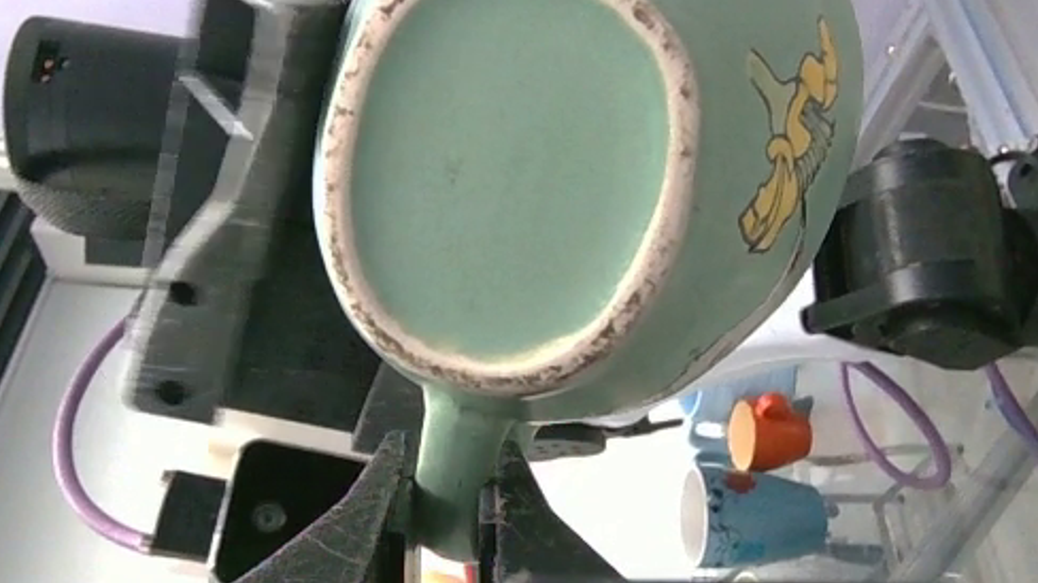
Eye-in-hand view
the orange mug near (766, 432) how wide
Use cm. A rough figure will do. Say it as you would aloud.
seven centimetres
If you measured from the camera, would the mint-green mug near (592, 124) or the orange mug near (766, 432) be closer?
the mint-green mug
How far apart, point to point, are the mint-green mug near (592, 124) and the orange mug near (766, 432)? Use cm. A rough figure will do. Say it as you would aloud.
sixty-three centimetres
